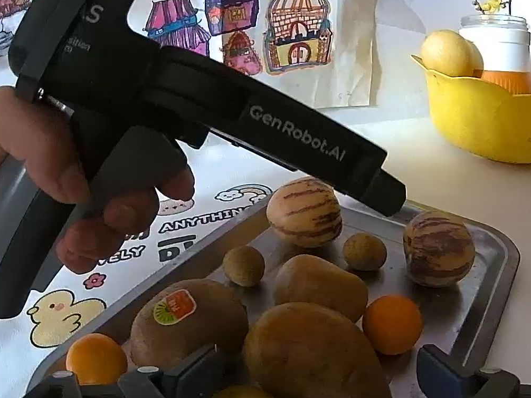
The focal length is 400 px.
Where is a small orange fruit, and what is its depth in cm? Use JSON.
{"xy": [392, 322], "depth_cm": 20.3}
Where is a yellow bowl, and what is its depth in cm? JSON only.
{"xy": [477, 115], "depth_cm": 36.3}
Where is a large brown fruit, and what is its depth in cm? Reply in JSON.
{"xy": [307, 353], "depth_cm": 15.8}
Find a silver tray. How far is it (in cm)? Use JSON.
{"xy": [462, 315], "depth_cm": 23.3}
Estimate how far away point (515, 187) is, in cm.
36.3
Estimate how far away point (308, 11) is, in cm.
39.2
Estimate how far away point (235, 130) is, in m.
0.12
